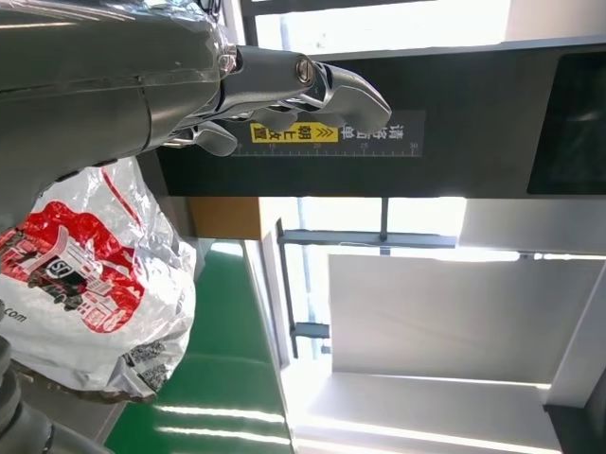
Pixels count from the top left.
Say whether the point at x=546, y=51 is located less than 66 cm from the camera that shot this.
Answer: yep
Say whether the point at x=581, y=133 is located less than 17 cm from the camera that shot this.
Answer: nope
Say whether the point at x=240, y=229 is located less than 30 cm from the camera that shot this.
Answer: nope
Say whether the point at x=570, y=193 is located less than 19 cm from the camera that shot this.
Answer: nope
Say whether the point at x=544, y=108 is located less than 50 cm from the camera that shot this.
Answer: yep
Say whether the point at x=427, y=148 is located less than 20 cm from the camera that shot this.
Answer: nope
